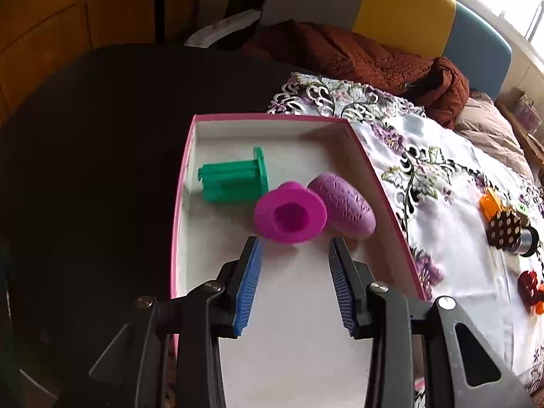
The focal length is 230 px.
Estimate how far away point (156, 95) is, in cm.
29.6
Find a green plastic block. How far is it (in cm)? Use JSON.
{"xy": [238, 180], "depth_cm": 19.2}
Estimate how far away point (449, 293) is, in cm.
19.1
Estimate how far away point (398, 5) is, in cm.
63.8
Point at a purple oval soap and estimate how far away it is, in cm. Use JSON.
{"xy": [351, 216], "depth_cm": 19.7}
